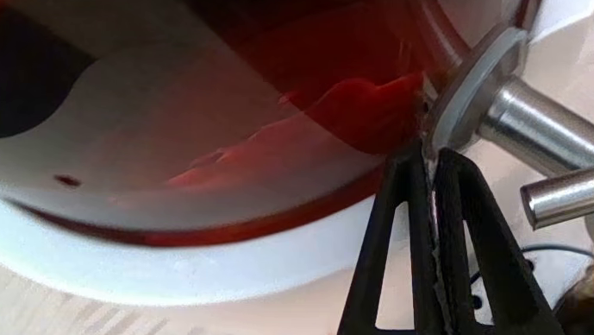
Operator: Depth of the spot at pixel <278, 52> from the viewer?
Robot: 9.0 centimeters
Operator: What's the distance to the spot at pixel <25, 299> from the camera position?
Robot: 41.8 centimeters
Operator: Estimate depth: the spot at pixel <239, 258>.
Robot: 12.8 centimeters
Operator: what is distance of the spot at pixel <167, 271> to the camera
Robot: 12.7 centimeters
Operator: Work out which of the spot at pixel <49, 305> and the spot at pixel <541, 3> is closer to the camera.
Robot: the spot at pixel <541, 3>
